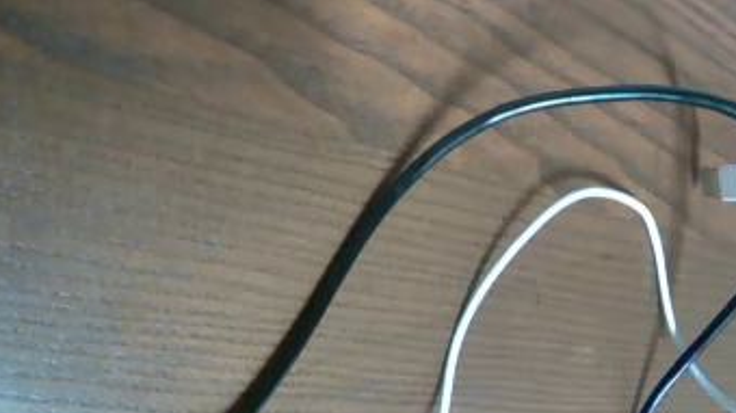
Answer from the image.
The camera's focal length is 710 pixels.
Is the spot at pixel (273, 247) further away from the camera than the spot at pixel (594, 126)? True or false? false
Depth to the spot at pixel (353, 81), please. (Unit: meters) 0.199
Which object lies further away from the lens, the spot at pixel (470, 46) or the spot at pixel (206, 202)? spot at pixel (470, 46)
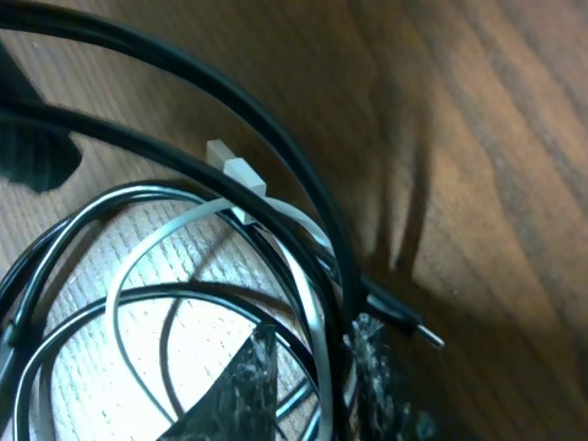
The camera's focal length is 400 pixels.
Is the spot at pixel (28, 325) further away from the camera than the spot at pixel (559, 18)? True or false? true
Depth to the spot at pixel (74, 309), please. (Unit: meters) 0.137
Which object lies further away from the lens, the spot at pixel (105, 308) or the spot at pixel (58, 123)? spot at pixel (105, 308)
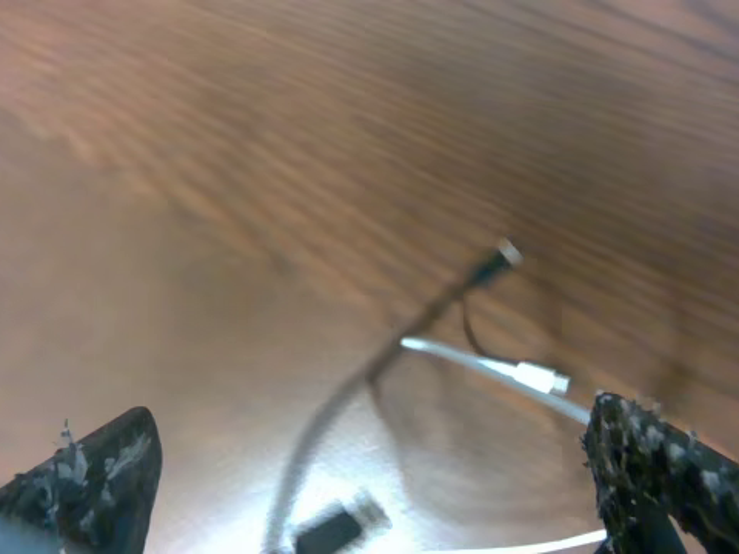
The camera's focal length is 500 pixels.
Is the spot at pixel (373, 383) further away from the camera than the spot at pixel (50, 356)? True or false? false
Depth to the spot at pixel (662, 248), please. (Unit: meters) 0.242
